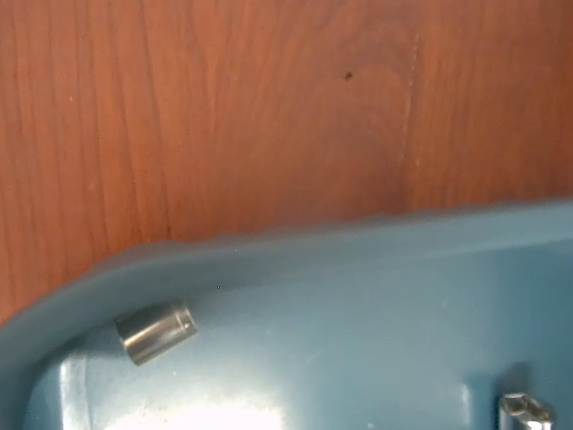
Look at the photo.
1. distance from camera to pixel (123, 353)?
Approx. 4.4in.
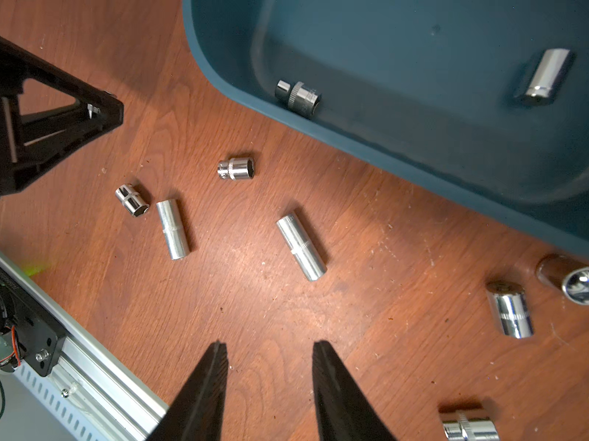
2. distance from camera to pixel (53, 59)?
Approx. 8.3in.
